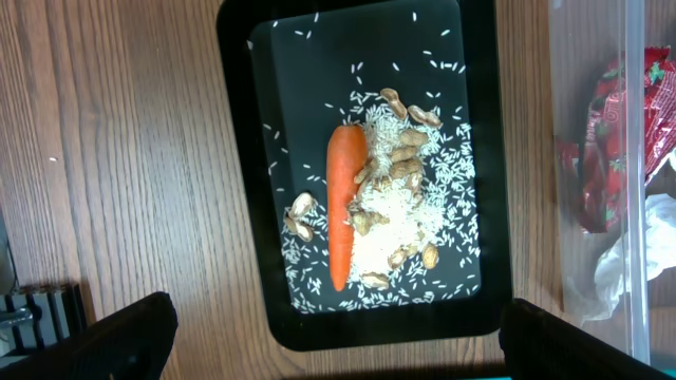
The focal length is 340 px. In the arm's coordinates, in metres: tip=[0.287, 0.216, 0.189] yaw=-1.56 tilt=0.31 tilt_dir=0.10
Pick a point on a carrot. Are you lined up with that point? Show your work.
Carrot: pixel (349, 151)
Going straight down, the gripper lands at: (344, 204)
Error right in the image ≈ 0.002 m
Error up in the image ≈ 0.040 m
Image right, in the arm's axes = (cos(yaw), sin(yaw)) = (cos(-1.56), sin(-1.56)) = (0.011, -1.000)
Image up, in the arm's axes = (-sin(yaw), cos(yaw)) = (1.000, 0.011)
Move = error right × image right + error up × image up = 0.002 × (0.011, -1.000) + 0.040 × (1.000, 0.011) = (0.040, -0.002) m
Target = tip + move = (0.287, 0.216) + (0.040, -0.002) = (0.327, 0.214) m
Length of the move = √(0.040² + (-0.002)²) = 0.040 m
Lined up (within 0.02 m)? 0.040 ≥ 0.02, so no
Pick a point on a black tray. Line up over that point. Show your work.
Black tray: pixel (466, 317)
Going straight down, the gripper lands at: (344, 204)
Error right in the image ≈ 0.106 m
Error up in the image ≈ -0.102 m
Image right, in the arm's axes = (cos(yaw), sin(yaw)) = (cos(-1.56), sin(-1.56)) = (0.011, -1.000)
Image up, in the arm's axes = (-sin(yaw), cos(yaw)) = (1.000, 0.011)
Move = error right × image right + error up × image up = 0.106 × (0.011, -1.000) + (-0.102) × (1.000, 0.011) = (-0.101, -0.107) m
Target = tip + move = (0.287, 0.216) + (-0.101, -0.107) = (0.186, 0.109) m
Length of the move = √((-0.101)² + (-0.107)²) = 0.147 m
Lined up to begin with (within 0.02 m)? 0.147 ≥ 0.02, so no
